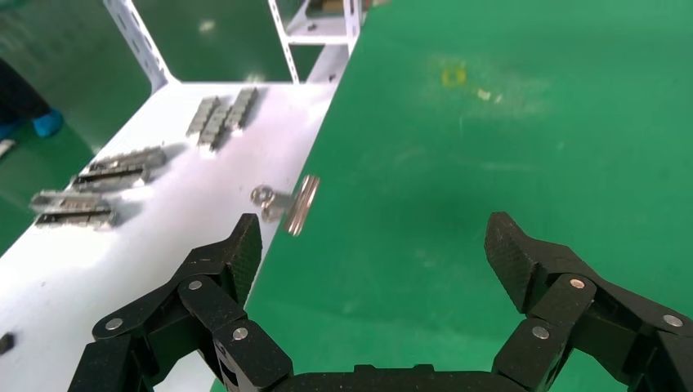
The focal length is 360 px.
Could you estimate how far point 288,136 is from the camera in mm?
563

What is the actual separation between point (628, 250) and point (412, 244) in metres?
0.176

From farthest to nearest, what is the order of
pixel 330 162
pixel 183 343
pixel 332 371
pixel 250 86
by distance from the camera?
1. pixel 250 86
2. pixel 330 162
3. pixel 332 371
4. pixel 183 343

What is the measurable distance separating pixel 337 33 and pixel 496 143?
1.136 metres

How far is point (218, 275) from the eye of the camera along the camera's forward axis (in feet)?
0.374

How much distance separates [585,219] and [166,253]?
449 mm

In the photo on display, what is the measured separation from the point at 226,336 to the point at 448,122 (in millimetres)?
375

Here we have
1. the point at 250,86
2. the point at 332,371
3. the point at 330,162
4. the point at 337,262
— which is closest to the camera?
the point at 332,371

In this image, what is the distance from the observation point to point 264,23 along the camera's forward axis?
2.293 meters

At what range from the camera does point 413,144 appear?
39.3 cm

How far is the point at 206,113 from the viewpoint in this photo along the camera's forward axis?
0.598m

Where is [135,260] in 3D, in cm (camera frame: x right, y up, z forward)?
(-25.6, -7.2, 42.6)

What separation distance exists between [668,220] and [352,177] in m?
0.283

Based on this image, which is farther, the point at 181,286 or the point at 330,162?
the point at 330,162

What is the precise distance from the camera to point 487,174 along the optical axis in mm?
356

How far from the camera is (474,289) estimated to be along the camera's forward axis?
28.4cm

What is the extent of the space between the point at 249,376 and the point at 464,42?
1.764 ft

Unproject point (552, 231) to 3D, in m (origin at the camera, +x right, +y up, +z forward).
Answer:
(0.178, -0.027, 0.308)

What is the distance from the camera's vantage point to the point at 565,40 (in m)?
0.481

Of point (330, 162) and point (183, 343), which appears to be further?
point (330, 162)

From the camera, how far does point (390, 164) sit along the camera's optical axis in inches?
14.91

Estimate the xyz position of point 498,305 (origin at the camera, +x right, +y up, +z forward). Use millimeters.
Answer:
(117, -82, 274)

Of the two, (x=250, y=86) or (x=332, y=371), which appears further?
(x=250, y=86)
